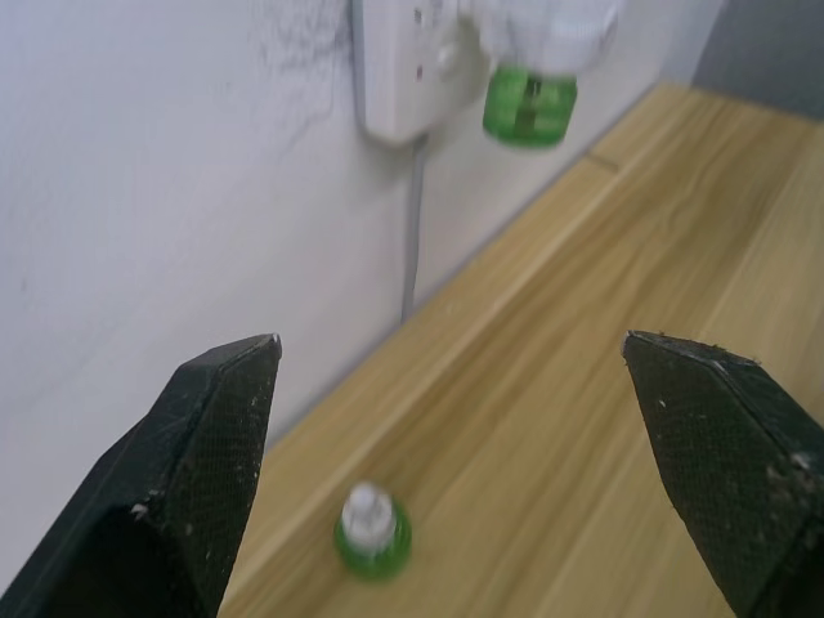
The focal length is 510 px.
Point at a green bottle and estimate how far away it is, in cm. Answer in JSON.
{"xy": [528, 115], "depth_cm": 24.6}
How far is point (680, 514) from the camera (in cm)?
8.3
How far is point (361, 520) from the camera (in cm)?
28.5
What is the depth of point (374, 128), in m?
0.257
